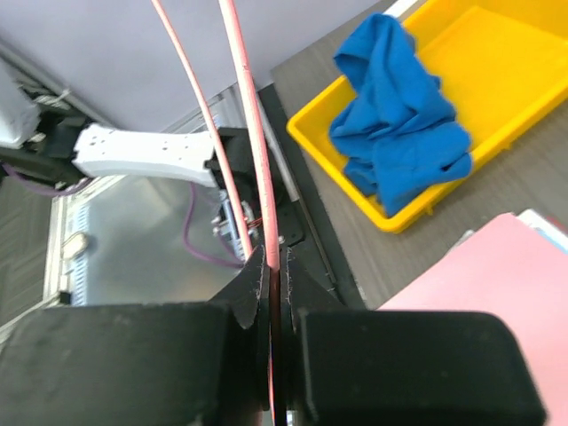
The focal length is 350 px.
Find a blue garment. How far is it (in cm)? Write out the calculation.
Position in the image: (401, 138)
Endpoints: (332, 141), (439, 84)
Size in pixels = sqrt((439 - 332)**2 + (141 - 84)**2) = 121 px
Real size ~ 16.0 cm
Distance from the camera = focal length * real size / size in pixels = 350 * 16.0 / 121 = 46.3 cm
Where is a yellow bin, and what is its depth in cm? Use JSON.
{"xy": [498, 52], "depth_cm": 49.7}
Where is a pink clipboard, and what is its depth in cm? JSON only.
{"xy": [508, 272], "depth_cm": 36.4}
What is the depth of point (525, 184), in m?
0.412
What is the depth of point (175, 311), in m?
0.034
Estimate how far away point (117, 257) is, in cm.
68.2
